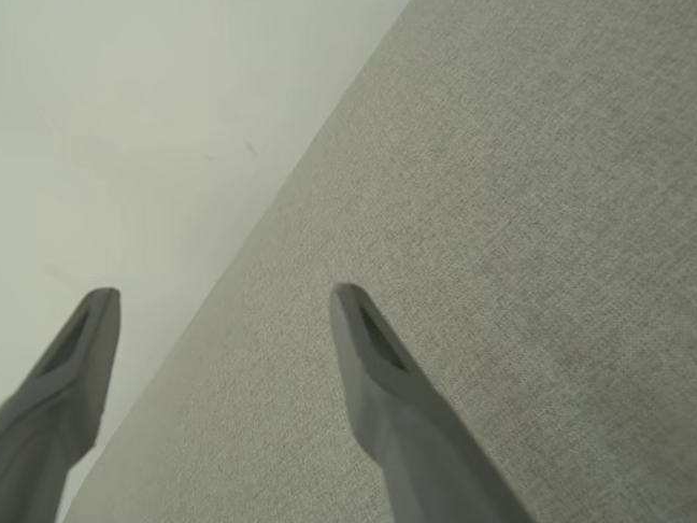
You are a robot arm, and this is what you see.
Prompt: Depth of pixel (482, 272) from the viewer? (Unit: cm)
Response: 21.7 centimetres.

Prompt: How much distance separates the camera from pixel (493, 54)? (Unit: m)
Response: 0.272 metres.

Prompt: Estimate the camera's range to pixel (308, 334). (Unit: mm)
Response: 293 millimetres.

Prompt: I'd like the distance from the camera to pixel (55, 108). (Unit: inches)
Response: 20.9 inches.

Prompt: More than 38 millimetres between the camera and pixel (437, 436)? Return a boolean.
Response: True

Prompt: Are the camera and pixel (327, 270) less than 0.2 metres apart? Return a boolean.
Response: False

